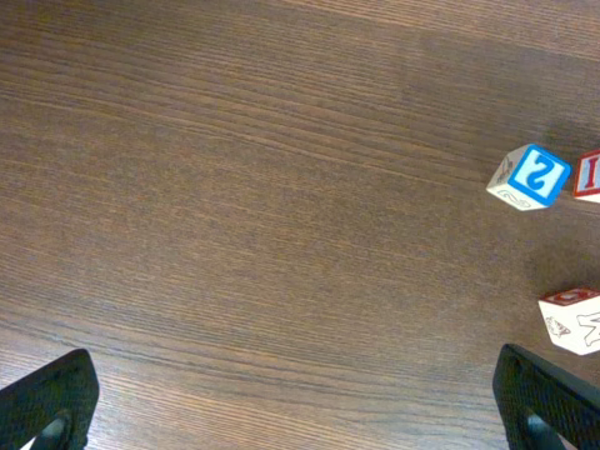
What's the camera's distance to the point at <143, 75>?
0.288 meters.
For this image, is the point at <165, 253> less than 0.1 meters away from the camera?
No.
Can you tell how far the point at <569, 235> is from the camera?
0.273 meters.
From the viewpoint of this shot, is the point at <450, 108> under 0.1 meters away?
No.
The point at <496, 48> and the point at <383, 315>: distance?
0.201 meters.
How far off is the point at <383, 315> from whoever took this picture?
0.275 meters.
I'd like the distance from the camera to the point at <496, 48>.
0.281 meters.
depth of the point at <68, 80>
0.290 meters.
